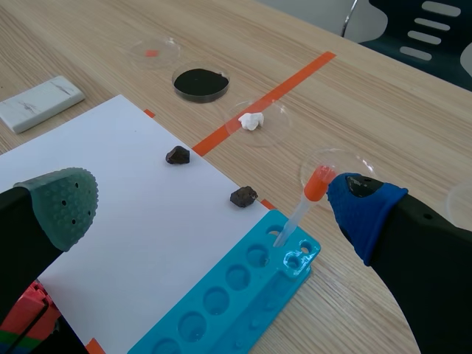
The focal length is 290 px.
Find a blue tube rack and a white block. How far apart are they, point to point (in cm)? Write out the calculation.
Blue tube rack: pixel (226, 311), depth ≈ 24.2 cm
White block: pixel (23, 110), depth ≈ 39.2 cm
Offset in the image plane ≈ 35.2 cm
Depth offset = 39.2 - 24.2 = 15.0 cm
Total distance = √(offset in the image plane² + depth offset²) = √(35.2² + 15.0²) = 38.3 cm
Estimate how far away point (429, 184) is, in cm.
35.1
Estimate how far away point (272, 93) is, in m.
0.447
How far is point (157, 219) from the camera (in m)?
0.313
